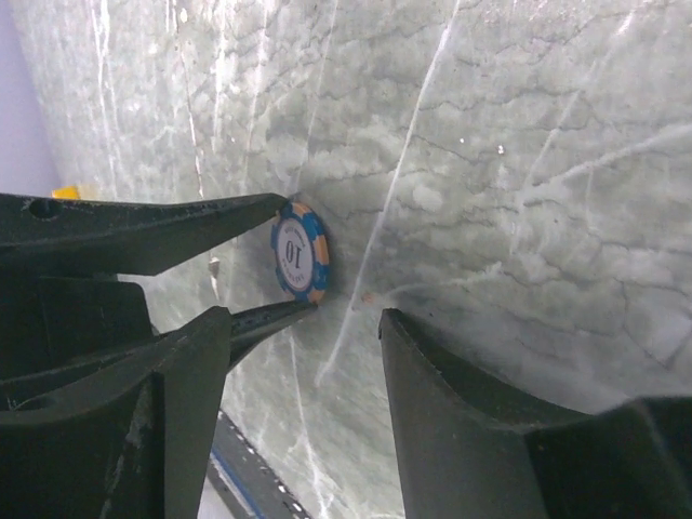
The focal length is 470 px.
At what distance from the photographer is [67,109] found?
46.0 centimetres

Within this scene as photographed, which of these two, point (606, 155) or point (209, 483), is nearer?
point (606, 155)

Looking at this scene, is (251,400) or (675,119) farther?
(251,400)

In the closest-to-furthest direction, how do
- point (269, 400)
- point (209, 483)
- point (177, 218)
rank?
point (177, 218)
point (269, 400)
point (209, 483)

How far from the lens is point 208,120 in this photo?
0.709 ft

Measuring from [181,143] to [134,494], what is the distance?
21.1 cm

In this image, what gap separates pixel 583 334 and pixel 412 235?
51 mm

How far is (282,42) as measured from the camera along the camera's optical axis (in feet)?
0.511

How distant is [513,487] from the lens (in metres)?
0.054

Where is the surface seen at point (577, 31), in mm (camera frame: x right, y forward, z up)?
(42, 87, 42)

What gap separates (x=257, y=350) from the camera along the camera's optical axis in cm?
25.1

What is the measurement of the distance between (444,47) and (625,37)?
0.039 meters

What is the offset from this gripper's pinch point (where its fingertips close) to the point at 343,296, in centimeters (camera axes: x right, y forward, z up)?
(1.2, 2.4, 0.4)

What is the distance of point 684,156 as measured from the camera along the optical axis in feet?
0.265

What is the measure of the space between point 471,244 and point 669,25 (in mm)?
59

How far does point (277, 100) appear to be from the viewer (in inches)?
6.61

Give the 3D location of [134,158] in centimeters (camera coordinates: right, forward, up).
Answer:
(-15.1, 32.6, 7.2)

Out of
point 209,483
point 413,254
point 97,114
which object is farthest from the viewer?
point 209,483

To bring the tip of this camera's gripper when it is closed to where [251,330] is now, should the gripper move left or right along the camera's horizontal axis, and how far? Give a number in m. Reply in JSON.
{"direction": "left", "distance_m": 0.020}

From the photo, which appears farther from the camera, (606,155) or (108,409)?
(606,155)

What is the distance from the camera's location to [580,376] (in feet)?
0.355

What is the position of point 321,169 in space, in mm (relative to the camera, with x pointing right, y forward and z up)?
(-9, 159, 31)

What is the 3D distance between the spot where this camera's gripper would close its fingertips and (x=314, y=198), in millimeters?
44

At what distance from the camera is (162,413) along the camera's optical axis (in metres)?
0.085

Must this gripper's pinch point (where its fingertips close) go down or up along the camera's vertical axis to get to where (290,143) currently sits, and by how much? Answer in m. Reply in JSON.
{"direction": "up", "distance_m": 0.060}

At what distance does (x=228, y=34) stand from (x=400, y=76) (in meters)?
0.093

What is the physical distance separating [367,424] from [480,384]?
0.360ft
